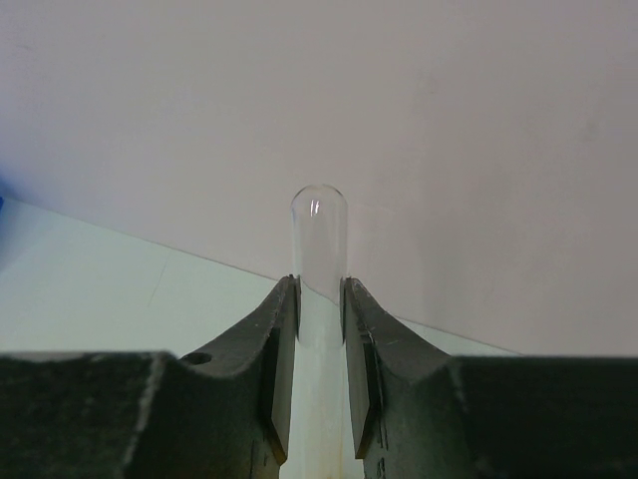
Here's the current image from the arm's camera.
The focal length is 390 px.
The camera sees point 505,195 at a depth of 22.5 cm.
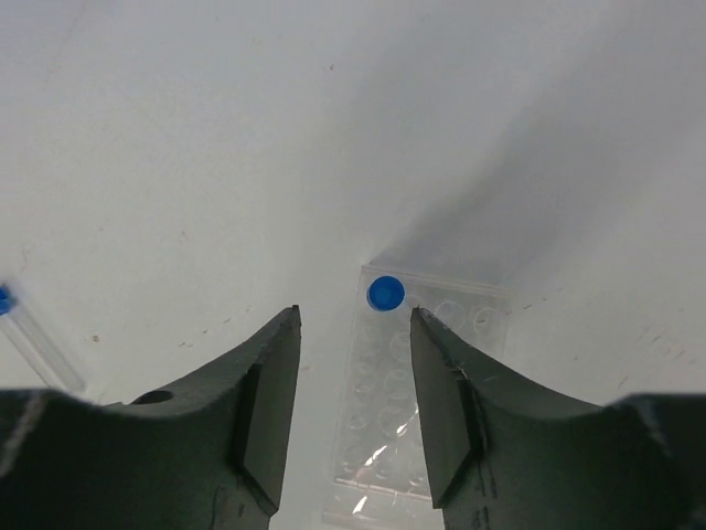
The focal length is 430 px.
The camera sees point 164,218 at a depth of 25.9 cm.
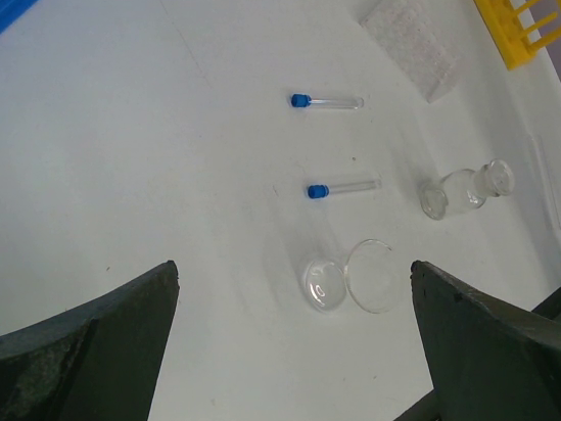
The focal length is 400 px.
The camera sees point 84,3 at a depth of 33.2 cm.
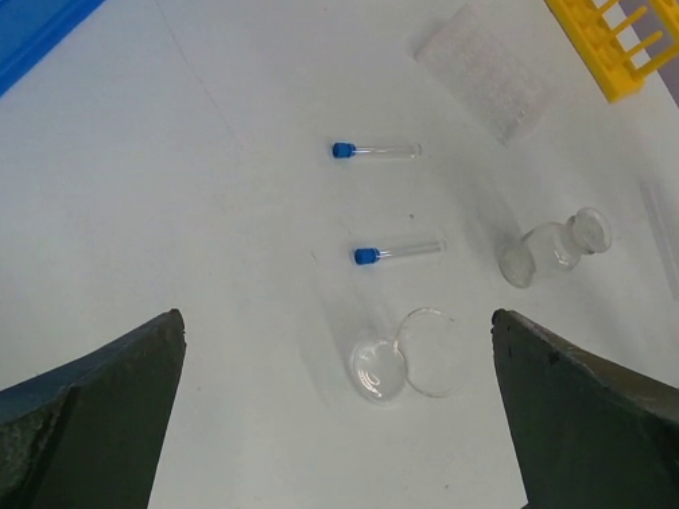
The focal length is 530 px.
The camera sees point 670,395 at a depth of 8.5 cm.
